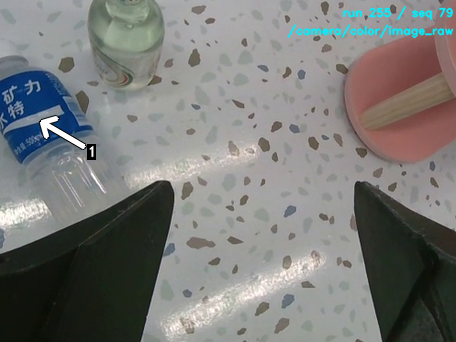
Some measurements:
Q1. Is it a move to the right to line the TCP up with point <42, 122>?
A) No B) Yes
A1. A)

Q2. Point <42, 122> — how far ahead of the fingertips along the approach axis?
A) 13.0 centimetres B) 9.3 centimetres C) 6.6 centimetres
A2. A)

